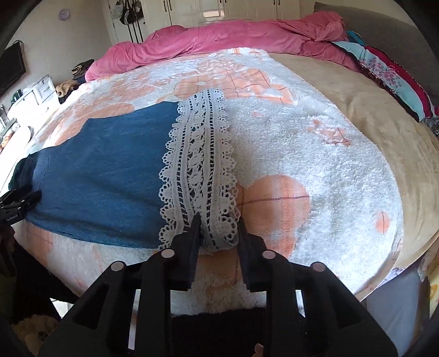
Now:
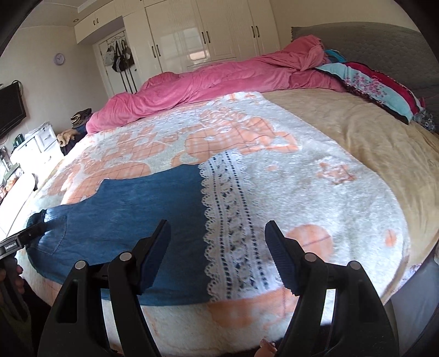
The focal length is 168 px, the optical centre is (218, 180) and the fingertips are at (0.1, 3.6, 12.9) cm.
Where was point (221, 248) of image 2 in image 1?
[178, 189]
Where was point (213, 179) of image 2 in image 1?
[188, 115]
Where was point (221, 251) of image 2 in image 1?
[178, 193]
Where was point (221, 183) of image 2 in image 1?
[194, 119]
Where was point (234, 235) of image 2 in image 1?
[192, 175]
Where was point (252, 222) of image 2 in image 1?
[214, 160]
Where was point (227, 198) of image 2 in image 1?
[195, 132]
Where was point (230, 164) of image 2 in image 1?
[208, 101]
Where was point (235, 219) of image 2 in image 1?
[196, 155]
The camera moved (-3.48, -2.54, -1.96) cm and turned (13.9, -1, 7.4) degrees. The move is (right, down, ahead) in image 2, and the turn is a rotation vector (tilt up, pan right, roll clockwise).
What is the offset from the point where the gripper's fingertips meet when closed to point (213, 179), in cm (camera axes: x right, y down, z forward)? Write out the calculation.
Match in image 1: (188, 115)
Lens distortion: too large to triangulate
Depth ≈ 23.4 cm
Right of the camera = (x − centre x) × depth / focal length = (213 − 218) × 23.4 / 168 = -0.7 cm
Down from the camera = (y − centre y) × depth / focal length = (179 − 180) × 23.4 / 168 = -0.1 cm
From the fingertips = (right, down, depth) − fingertips = (-0.7, -0.1, 23.4) − (0.1, 3.6, 12.9) = (-0.8, -3.7, 10.5) cm
Between the fingers? no
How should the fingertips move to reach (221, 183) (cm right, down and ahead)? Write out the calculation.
Match in image 1: (194, 119)
Lens distortion: small
Corrected for the turn = (194, 119) rotated by (-13.9, 1, -7.4) degrees = (193, 165)
Shift in x = 193 − 221 = -28 px
Pixels from centre = 193 − 218 = -25 px
Depth = (focal length × move right − pixels from centre × move ahead) / shift = (168 × (-3.48) − (-25) × (-1.96)) / (-28) = (-584.64 − 49) / (-28) = -633.64 / (-28) = 22.6 cm
Right of the camera = (x − centre x) × depth / focal length = (221 − 218) × 22.6 / 168 = 0.4 cm
Down from the camera = (y − centre y) × depth / focal length = (183 − 180) × 22.6 / 168 = 0.4 cm
From the fingertips = (right, down, depth) − fingertips = (0.4, 0.4, 22.6) − (0.1, 3.6, 12.9) = (0.3, -3.2, 9.7) cm
Between the fingers? no
